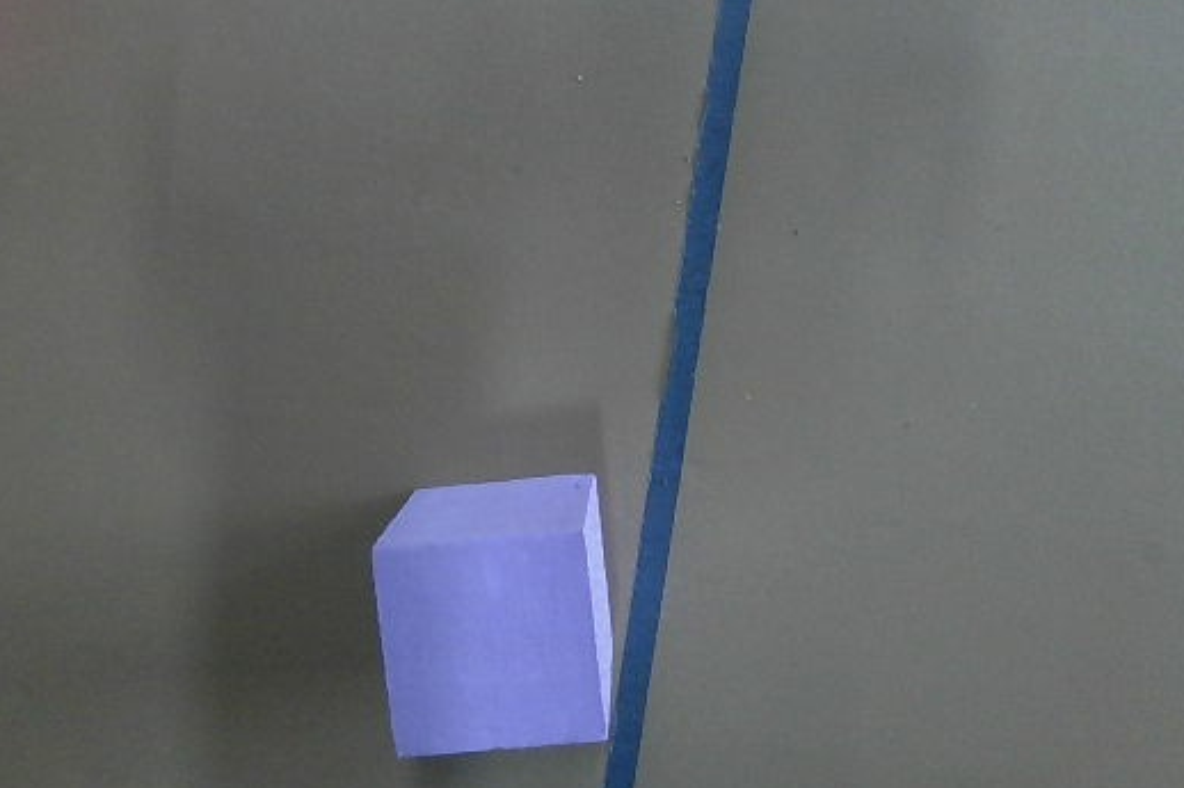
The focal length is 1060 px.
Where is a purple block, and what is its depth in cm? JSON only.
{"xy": [490, 569], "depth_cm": 28.6}
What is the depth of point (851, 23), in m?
0.334
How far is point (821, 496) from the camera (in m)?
0.345
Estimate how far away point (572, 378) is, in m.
0.345
